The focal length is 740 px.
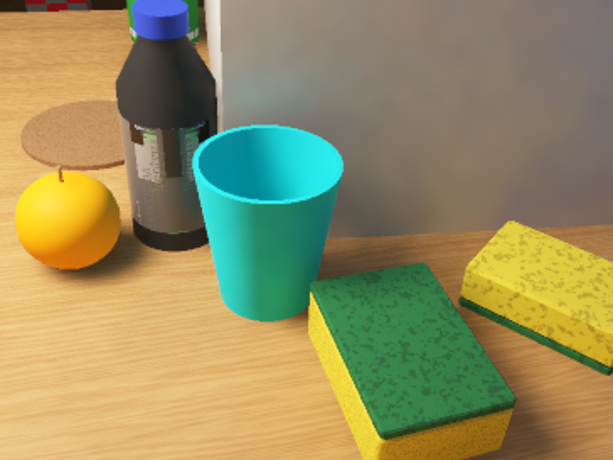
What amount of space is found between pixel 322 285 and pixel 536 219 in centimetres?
19.6

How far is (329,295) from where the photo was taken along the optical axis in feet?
1.31

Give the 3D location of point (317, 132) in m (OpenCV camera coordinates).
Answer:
(0.008, -0.059, 0.452)

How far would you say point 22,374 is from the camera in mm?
396

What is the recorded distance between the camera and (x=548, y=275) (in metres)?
0.43

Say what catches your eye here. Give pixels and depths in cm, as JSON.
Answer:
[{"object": "sponge", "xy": [406, 369], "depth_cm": 35.6}, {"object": "cup", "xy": [266, 235], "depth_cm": 38.6}, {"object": "bottle", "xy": [165, 125], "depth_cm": 43.0}, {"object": "coaster", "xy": [76, 137], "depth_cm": 58.7}]

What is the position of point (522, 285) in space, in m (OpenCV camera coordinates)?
(0.126, 0.032, 0.422)

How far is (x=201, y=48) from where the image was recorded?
744 millimetres

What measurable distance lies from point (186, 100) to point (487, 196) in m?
0.21

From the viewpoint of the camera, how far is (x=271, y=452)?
0.36m

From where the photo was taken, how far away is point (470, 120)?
462 millimetres

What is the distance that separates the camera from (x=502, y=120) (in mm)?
465

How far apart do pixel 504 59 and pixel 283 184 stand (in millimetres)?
151

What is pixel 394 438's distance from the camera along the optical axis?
0.33m
